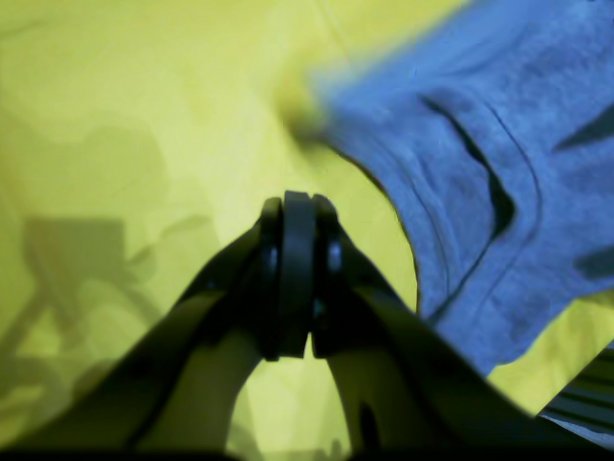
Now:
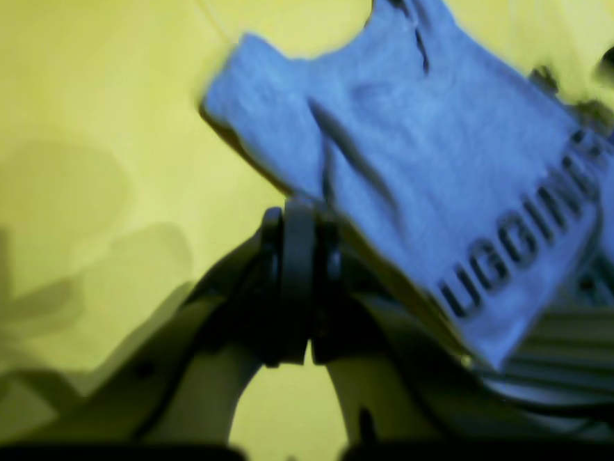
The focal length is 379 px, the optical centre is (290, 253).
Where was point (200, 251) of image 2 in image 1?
hidden
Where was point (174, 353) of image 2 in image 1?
on the gripper
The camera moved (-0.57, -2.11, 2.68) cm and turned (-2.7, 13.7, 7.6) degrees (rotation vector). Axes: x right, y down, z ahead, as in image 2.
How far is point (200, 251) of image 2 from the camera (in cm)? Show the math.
In image 1: hidden, so can't triangulate
Depth ≈ 19.5 cm
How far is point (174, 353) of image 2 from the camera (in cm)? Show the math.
In image 1: it moves with the camera, so can't triangulate
Depth ≈ 6.6 cm
